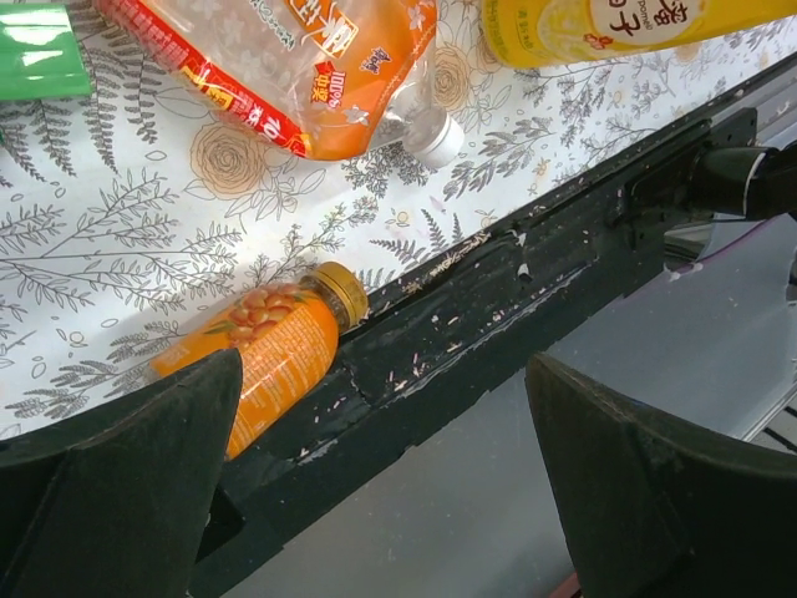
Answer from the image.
How far do I shift left or right to line up with the white cap located at [436, 136]? Give it in m. Reply in plain English. Close to 0.026 m to the right.
Q: lateral offset of the yellow cap located at [341, 280] from the end effector's fingertips. Give it in m. Reply in plain English. Close to 0.026 m to the left.
Does reaching the orange bottle located at [283, 327] mean moving the hand left or right? Reply in plain English. Left, judging by the image.
How far do I need to slide sideways to line up with the yellow bottle located at [529, 34]? Give it in m. Reply in plain English. Maybe 0.082 m to the right.
How far ahead of the fingertips, along the gripper's axis, is the yellow cap located at [341, 280]? Give it in m. Reply in plain English. Approx. 0.105 m.
